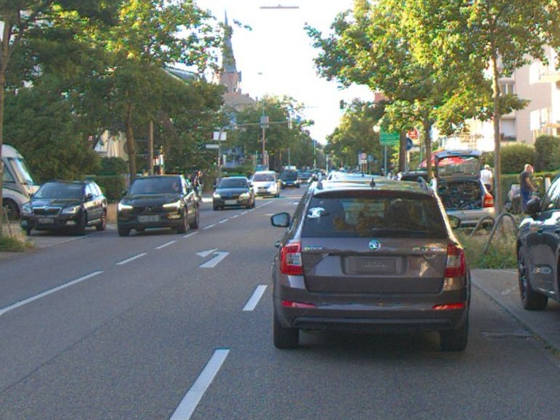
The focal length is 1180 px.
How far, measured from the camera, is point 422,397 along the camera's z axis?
26.9 ft

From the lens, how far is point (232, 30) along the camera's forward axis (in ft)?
139

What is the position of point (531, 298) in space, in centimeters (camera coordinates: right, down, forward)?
(284, 95, 1313)

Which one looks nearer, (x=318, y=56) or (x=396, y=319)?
(x=396, y=319)

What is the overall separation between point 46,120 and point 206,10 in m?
7.90

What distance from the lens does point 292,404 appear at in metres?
7.96

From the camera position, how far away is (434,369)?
949 centimetres

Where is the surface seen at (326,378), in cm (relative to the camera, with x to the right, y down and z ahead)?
(36, 122, 900)

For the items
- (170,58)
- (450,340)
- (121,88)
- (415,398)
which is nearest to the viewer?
(415,398)

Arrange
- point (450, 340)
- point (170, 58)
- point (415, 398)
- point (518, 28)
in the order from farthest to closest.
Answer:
point (170, 58)
point (518, 28)
point (450, 340)
point (415, 398)

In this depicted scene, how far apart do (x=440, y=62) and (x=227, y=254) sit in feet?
17.5

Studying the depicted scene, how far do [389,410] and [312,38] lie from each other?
150ft

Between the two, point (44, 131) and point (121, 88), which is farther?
point (44, 131)

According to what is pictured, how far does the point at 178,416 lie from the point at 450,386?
2.14m

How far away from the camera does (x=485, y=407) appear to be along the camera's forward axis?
7827 millimetres

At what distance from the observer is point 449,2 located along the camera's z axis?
69.7 ft

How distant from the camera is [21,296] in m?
15.8

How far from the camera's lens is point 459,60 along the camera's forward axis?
73.2ft

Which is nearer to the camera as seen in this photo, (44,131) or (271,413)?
(271,413)

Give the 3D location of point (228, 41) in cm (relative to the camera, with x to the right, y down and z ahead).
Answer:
(-184, -576, 4214)

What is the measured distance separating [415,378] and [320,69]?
44.0 m

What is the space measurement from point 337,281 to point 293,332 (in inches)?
35.7

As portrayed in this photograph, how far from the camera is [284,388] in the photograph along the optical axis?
8744 mm
